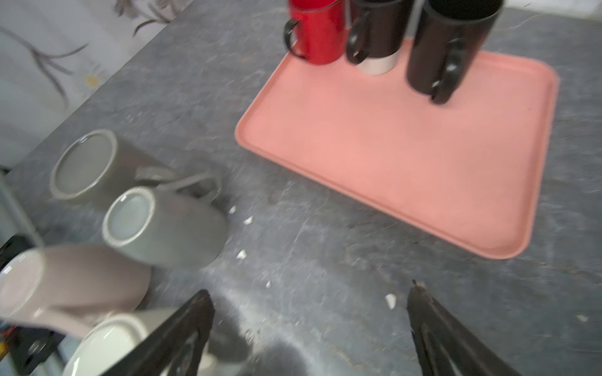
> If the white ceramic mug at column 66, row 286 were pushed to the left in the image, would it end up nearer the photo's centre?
no
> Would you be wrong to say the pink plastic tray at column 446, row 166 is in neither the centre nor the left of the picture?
no
